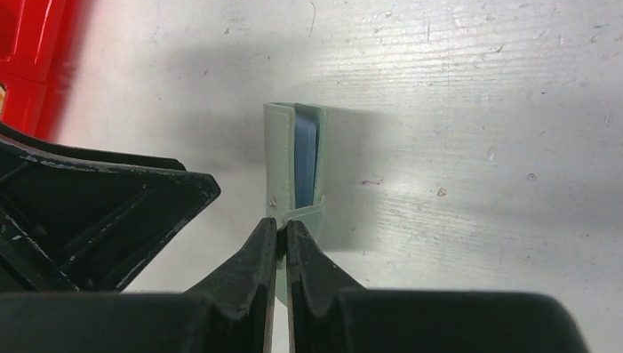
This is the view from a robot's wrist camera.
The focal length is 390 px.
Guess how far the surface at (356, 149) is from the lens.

I'd estimate 23.4 cm.

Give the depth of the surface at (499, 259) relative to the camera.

That's 21.0 cm.

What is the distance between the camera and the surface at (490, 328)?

Somewhere near 3.3 cm.

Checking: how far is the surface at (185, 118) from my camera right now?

Roughly 29.2 cm from the viewpoint.

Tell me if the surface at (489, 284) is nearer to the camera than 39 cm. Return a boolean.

true

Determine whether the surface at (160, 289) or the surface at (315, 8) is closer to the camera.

Looks like the surface at (315, 8).

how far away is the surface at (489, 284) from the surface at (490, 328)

The distance is about 20.5 cm.

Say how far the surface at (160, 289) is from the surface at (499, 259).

It comes to 27.9 cm.

